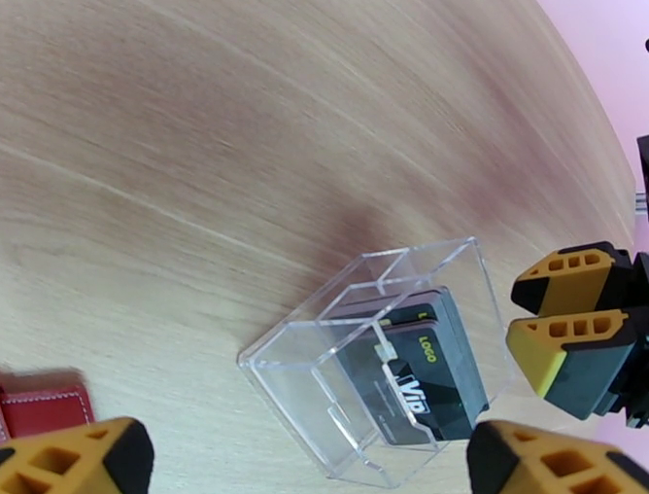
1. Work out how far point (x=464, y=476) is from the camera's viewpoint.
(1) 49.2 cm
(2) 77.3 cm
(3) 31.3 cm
3
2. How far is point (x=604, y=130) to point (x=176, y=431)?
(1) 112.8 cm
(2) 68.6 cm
2
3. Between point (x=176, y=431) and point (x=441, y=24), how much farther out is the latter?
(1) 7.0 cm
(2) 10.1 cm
2
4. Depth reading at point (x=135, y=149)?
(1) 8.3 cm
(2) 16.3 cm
2
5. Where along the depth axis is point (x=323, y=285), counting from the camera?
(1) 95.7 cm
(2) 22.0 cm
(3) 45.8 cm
2
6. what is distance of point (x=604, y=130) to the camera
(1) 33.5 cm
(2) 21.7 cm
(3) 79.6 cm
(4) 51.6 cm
4
